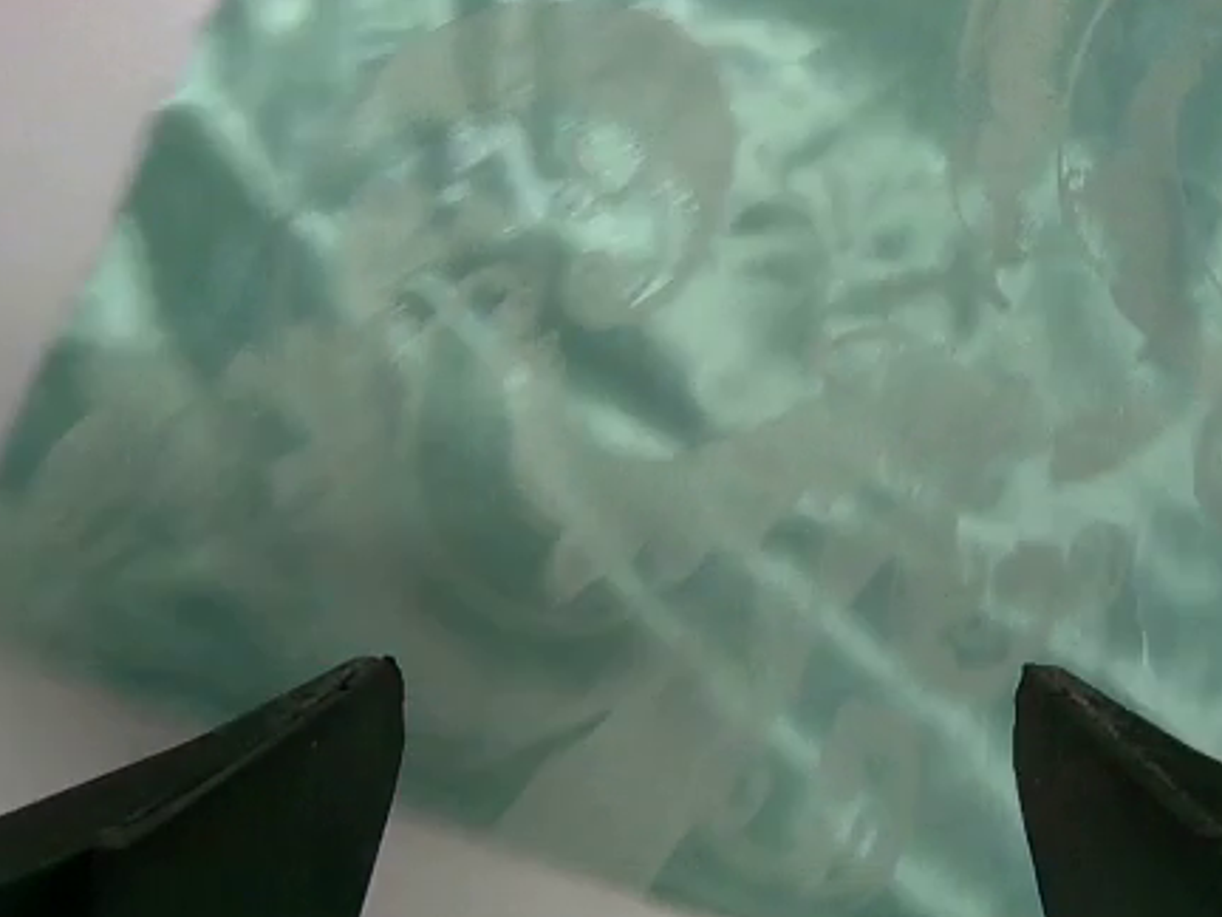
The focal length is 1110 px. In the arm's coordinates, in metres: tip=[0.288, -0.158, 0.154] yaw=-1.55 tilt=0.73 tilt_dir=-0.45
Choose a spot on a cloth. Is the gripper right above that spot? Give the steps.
Cloth: pixel (711, 312)
Spot straight below the gripper: (512, 502)
Error right in the picture: about 0.053 m
Error up in the picture: about 0.046 m
Picture right, in the arm's axes = (cos(yaw), sin(yaw)) = (cos(-1.55), sin(-1.55)) = (0.021, -1.000)
Picture up, in the arm's axes = (-sin(yaw), cos(yaw)) = (1.000, 0.021)
Move = error right * picture right + error up * picture up = 0.053 * (0.021, -1.000) + 0.046 * (1.000, 0.021) = (0.047, -0.052) m
Target = tip + move = (0.288, -0.158) + (0.047, -0.052) = (0.335, -0.210) m
Length of the move = sqrt(0.047^2 + (-0.052)^2) = 0.070 m
Lined up (within 0.02 m)? 0.070 >= 0.02, so no
